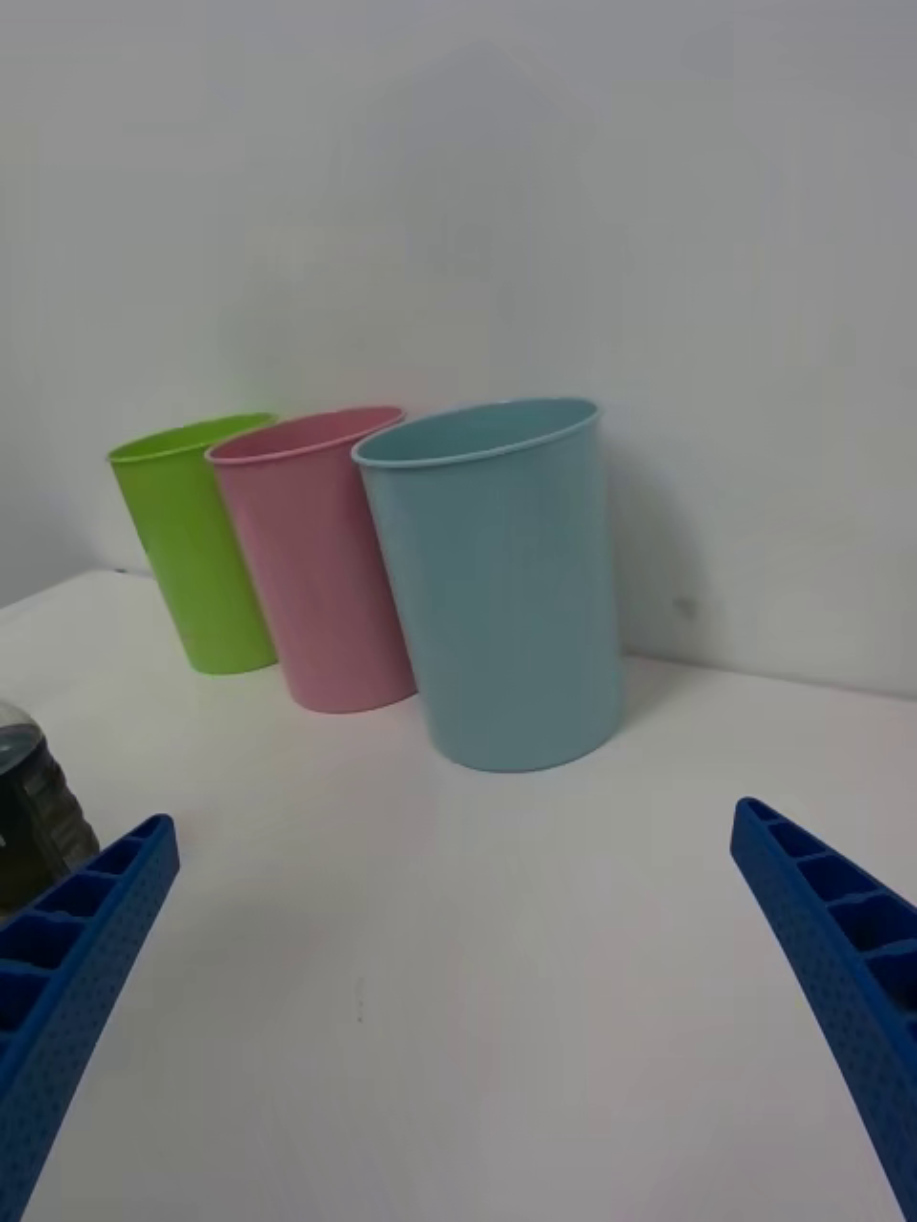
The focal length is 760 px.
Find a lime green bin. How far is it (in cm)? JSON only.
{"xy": [176, 506], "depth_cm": 65.9}
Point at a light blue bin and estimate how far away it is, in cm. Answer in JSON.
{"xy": [497, 554], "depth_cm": 44.0}
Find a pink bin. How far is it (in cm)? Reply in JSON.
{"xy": [300, 516], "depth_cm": 54.9}
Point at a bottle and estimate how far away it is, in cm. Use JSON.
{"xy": [39, 829], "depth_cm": 41.9}
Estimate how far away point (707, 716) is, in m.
0.53
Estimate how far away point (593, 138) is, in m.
0.47
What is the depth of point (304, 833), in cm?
49.4
